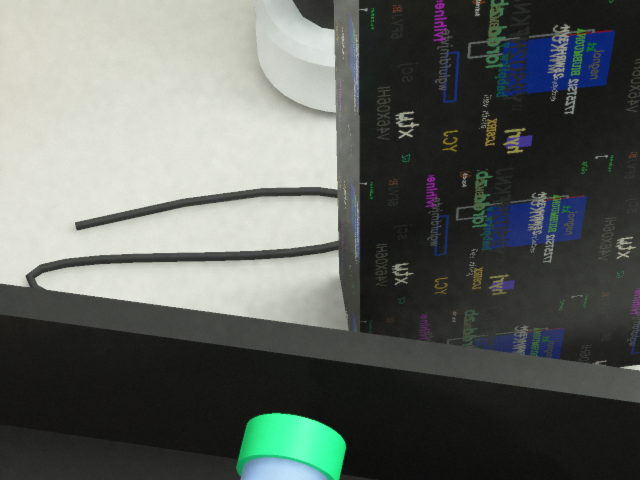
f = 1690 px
From this vantage point, how far off is the spot at pixel (160, 409)?
57.0 cm.
depth of the spot at pixel (99, 316)
53.8 cm.
quick q: the spot at pixel (333, 97) farther from cam than the spot at pixel (498, 100)?
Yep.
Please tell me the depth of the spot at pixel (143, 327) as seen from the camera.
53.6 cm.
The spot at pixel (99, 316) and the spot at pixel (611, 9): distance?
19.0 cm.
From the camera, how far is the spot at pixel (611, 9)?
46.0 cm.
Does the spot at pixel (575, 477) sit beyond the 100 cm mark from the camera?
Nope.
